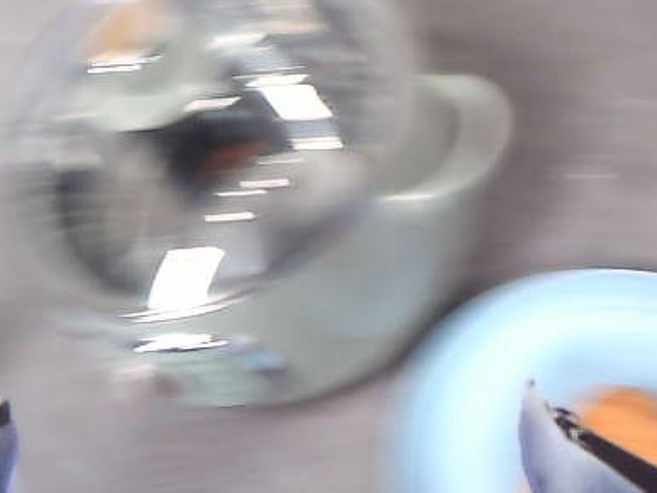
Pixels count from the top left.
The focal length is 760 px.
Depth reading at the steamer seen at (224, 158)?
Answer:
50.0cm
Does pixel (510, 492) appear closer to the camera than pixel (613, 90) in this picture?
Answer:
yes
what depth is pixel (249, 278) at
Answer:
33.2cm
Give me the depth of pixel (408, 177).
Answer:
34.7cm
